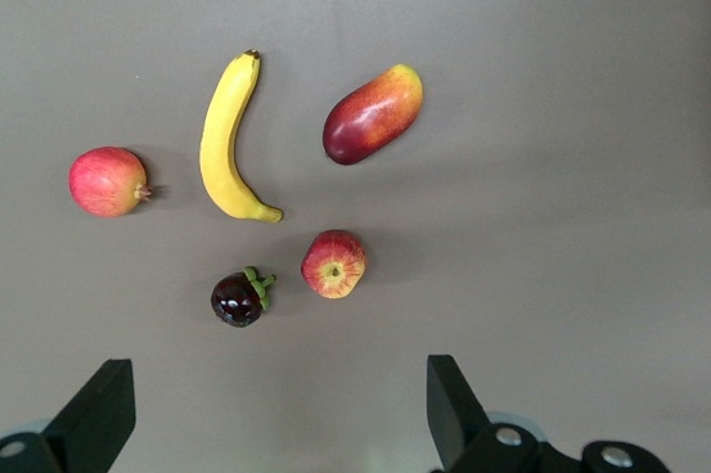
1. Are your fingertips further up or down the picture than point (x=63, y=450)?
up
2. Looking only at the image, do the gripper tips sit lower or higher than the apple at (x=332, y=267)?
lower
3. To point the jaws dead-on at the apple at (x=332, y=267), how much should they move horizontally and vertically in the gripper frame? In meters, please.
right 0.028 meters and down 0.063 meters
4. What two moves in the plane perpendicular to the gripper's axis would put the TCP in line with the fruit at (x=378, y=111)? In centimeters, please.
right 7.2 centimeters and up 10.1 centimeters
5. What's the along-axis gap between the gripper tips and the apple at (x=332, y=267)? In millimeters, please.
364 millimeters
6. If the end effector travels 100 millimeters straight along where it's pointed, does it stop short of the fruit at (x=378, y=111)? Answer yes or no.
yes
